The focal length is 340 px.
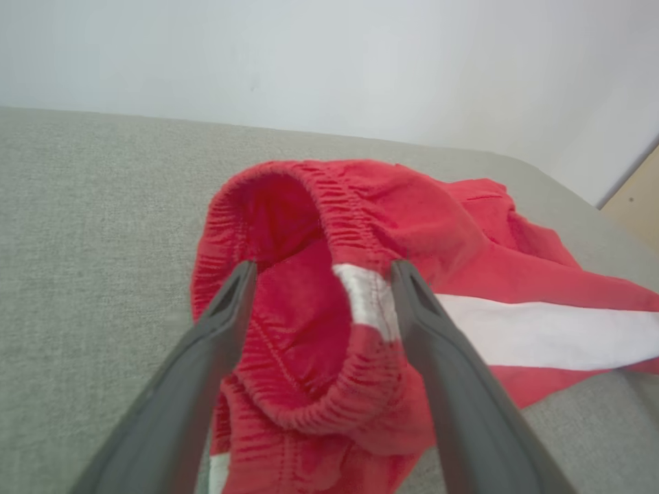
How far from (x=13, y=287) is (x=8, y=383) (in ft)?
0.153

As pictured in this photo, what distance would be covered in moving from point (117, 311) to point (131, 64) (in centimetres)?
41.9

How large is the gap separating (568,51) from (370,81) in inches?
18.50

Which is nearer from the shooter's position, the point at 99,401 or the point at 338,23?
the point at 99,401

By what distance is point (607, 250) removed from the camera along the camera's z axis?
0.402m

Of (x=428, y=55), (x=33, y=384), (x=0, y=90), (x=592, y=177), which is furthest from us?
(x=592, y=177)

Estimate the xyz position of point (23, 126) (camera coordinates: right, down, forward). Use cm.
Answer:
(-22.4, -8.9, 23.4)

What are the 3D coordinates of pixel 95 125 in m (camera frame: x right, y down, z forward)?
(-0.189, -0.099, 0.265)

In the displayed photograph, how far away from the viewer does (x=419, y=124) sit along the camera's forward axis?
0.668 metres

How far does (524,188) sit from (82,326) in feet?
1.737

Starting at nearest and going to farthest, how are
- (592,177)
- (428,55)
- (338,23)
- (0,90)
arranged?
(0,90)
(338,23)
(428,55)
(592,177)

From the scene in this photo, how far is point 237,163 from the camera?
0.274 meters

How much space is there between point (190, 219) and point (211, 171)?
6.4cm

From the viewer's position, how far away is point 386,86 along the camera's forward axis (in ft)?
1.939

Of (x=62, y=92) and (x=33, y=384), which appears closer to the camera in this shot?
(x=33, y=384)

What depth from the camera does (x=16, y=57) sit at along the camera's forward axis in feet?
1.221

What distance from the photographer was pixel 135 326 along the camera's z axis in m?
0.143

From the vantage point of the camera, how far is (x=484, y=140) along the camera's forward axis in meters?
0.767

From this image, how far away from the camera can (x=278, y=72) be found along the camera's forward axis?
19.88 inches

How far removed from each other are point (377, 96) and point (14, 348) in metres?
0.599

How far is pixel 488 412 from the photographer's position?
6.2 centimetres

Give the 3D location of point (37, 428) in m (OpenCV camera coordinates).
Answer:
(-0.101, 0.063, 0.106)

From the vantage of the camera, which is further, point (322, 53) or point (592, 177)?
point (592, 177)
